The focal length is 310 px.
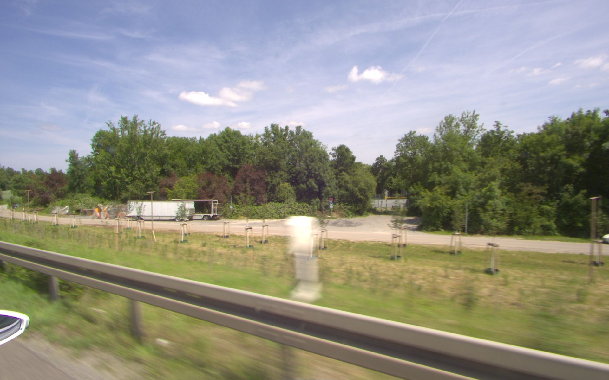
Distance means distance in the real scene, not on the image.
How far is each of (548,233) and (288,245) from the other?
28.9 metres

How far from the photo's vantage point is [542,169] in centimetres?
3527

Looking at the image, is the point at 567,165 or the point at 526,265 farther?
the point at 567,165

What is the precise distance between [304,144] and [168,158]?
32.0 m

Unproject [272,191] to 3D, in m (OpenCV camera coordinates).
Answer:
(-6.36, -0.85, 60.94)

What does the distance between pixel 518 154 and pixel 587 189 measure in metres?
10.4

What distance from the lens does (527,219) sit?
3479cm

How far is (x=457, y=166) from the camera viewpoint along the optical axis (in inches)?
1796

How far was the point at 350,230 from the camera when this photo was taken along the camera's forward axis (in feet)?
135

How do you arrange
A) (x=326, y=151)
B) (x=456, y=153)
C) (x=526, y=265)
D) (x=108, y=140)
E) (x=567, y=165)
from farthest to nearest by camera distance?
1. (x=108, y=140)
2. (x=326, y=151)
3. (x=456, y=153)
4. (x=567, y=165)
5. (x=526, y=265)

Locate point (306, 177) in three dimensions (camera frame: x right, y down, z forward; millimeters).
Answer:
(394, -3398, 59427)

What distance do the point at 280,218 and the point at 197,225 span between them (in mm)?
14924

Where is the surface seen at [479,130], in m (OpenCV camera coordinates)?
(29.16, -10.48, 52.13)

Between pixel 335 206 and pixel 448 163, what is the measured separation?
21575 mm

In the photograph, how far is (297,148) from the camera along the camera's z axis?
242 ft

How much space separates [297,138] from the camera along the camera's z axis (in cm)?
7337

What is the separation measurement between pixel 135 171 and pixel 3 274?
219ft

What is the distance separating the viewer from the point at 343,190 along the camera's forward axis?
209 ft

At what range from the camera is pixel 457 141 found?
45400 mm

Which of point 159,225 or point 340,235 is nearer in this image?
point 340,235

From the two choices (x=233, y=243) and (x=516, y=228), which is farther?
(x=516, y=228)

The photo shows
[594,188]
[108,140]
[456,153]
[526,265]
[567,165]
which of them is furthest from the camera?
[108,140]

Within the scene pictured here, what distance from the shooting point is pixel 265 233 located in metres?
37.8
